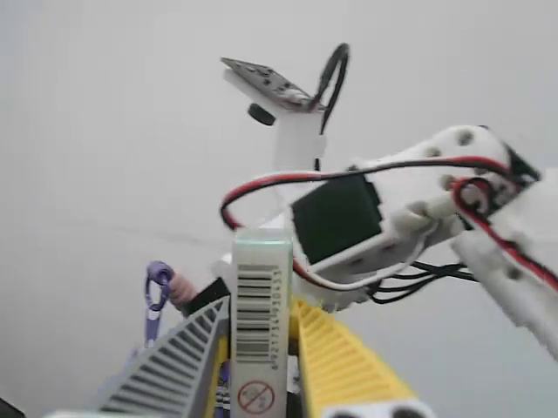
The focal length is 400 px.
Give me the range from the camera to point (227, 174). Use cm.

It's 84.7 cm away.

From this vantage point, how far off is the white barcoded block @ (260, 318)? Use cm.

Its depth is about 11.8 cm.

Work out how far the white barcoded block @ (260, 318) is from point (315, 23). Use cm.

It's about 76.0 cm.

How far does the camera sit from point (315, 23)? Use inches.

Approximately 30.2 in.

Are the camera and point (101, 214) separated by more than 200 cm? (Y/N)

N

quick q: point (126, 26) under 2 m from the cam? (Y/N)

Y

